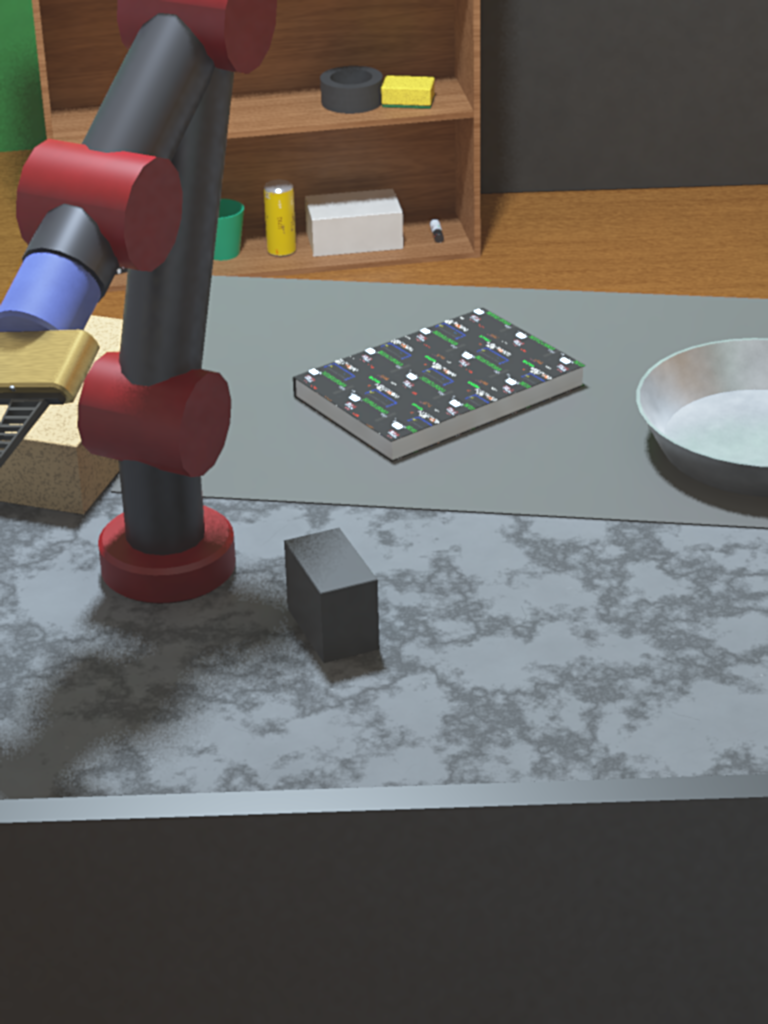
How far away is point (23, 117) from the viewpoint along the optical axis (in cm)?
462.9

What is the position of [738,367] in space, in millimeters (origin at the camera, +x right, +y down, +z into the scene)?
(336, -137, 2152)

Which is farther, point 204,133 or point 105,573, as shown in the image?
point 105,573

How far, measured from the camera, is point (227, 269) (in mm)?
4139

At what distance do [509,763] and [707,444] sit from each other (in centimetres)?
49.6

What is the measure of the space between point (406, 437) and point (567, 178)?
7.997 ft

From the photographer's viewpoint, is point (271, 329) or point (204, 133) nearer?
point (204, 133)

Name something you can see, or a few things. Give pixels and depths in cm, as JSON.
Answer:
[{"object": "block", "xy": [332, 595], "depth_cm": 177.2}]

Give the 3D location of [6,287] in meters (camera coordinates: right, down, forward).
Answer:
(-0.686, -0.408, 4.123)

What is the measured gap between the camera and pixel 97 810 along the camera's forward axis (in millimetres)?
1261

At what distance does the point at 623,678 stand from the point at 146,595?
0.40 meters

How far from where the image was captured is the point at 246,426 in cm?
212.5

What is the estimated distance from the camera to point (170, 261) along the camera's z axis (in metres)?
1.78

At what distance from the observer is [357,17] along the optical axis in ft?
13.44

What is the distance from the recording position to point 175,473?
1.84 m

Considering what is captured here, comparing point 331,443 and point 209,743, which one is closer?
point 209,743

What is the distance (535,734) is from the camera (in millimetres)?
1718

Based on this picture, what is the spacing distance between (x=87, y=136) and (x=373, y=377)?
0.51 meters
